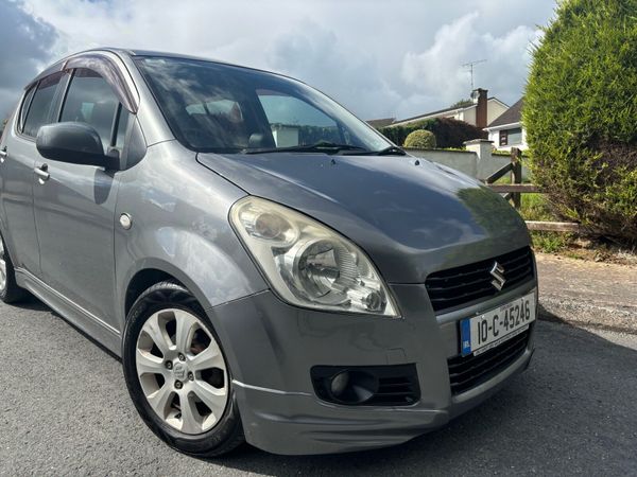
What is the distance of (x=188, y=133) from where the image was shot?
2357 mm

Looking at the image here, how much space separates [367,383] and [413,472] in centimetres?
46

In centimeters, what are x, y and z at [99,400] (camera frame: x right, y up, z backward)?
(-109, -81, -263)

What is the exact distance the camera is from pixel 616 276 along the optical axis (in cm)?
475

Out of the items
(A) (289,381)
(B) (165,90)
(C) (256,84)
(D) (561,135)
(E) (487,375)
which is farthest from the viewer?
(D) (561,135)

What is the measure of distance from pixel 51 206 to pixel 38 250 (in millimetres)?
464

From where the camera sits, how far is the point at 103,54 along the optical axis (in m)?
2.97

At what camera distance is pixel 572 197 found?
17.5ft

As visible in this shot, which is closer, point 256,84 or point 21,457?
point 21,457

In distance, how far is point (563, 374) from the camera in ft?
9.75

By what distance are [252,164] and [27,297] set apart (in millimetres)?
2909

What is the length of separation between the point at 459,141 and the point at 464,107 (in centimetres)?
1391

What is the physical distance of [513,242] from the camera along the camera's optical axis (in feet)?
7.55

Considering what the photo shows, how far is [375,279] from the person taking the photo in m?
1.82

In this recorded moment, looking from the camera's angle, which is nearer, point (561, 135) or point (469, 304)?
point (469, 304)

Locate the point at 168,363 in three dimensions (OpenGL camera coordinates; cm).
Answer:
(-61, -50, -214)

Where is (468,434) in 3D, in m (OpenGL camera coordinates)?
(0.65, -0.85, -2.29)

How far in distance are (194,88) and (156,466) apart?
178 centimetres

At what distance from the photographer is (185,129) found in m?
2.37

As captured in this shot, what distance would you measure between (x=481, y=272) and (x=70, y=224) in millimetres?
2013

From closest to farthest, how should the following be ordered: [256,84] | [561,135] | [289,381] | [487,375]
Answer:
[289,381]
[487,375]
[256,84]
[561,135]

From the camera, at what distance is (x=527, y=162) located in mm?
5980

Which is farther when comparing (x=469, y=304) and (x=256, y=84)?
(x=256, y=84)
